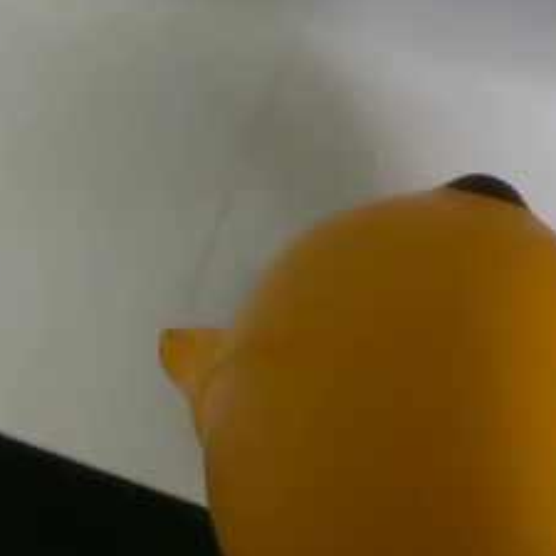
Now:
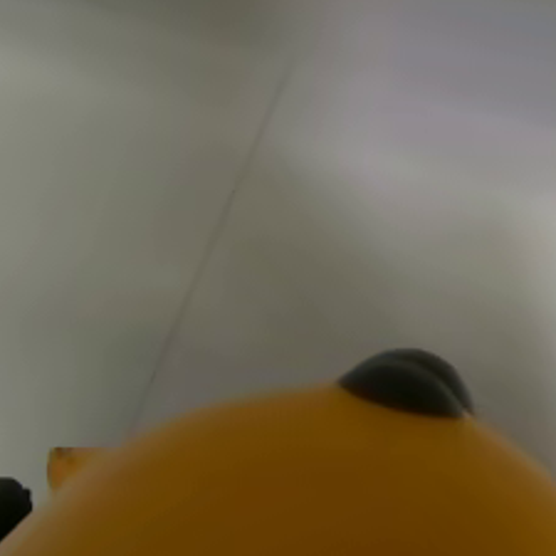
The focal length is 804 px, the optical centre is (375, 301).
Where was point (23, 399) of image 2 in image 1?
[95, 265]
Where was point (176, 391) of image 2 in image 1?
[223, 257]
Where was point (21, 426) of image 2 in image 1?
[94, 287]
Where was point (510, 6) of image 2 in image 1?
out of view
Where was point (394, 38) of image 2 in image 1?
out of view
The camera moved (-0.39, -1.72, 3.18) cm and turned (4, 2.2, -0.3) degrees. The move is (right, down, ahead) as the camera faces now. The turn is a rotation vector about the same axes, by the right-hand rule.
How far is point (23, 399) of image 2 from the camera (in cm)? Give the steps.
Same point in image 1: (95, 265)
Lens distortion: small
Corrected for the turn = (95, 265) rotated by (-4, -2.2, 0.3) degrees = (60, 319)
Parallax in y = 319 - 399 = -80 px
Pixels from centre = 319 - 301 = 18 px
Depth = (focal length * move down - pixels from centre * move ahead) / parallax = (804 * (-1.72) - 18 * 3.18) / (-80) = (-1382.88 - 57.24) / (-80) = -1440.12 / (-80) = 18.0 cm
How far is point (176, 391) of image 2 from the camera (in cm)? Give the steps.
Same point in image 1: (223, 257)
Lens distortion: small
Corrected for the turn = (223, 257) rotated by (-4, -2.2, 0.3) degrees = (191, 312)
Parallax in y = 312 - 391 = -79 px
Pixels from centre = 312 - 301 = 11 px
Depth = (focal length * move down - pixels from centre * move ahead) / parallax = (804 * (-1.72) - 11 * 3.18) / (-79) = (-1382.88 - 34.98) / (-79) = -1417.86 / (-79) = 17.9 cm
